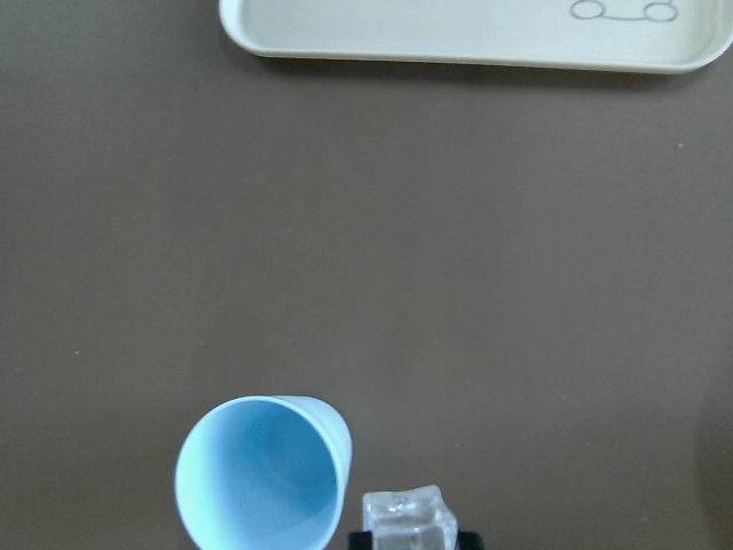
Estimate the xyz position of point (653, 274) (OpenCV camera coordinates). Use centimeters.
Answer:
(16.0, 0.1, 29.8)

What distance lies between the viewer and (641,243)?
0.300 m

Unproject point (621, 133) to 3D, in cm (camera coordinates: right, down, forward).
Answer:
(14.7, -8.1, 30.8)

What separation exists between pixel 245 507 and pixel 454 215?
19.8 centimetres

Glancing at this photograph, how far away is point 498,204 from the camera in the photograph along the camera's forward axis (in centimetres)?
31.4

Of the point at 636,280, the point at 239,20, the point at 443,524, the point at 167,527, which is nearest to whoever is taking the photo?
the point at 443,524

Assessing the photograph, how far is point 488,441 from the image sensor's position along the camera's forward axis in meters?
0.300

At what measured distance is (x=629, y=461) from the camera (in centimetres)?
28.9

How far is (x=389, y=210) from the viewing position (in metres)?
0.322

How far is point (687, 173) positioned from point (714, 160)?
0.63 inches

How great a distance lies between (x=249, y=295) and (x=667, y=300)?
0.243 metres

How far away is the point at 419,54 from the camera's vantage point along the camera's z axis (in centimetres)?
32.1

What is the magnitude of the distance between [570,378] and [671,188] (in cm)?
12.3

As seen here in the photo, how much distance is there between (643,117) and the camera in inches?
12.10

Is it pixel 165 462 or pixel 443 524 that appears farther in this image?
pixel 165 462

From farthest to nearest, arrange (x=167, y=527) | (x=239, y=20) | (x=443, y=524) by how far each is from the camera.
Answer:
1. (x=239, y=20)
2. (x=167, y=527)
3. (x=443, y=524)

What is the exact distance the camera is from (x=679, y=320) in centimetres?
29.3

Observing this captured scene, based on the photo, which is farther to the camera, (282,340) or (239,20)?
(239,20)

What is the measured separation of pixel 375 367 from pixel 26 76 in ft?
1.033

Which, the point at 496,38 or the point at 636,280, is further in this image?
the point at 496,38

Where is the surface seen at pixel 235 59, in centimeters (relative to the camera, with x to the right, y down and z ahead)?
(-8.7, -14.1, 34.7)

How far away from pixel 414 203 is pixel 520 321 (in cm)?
9.4

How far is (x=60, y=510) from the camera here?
0.331 m
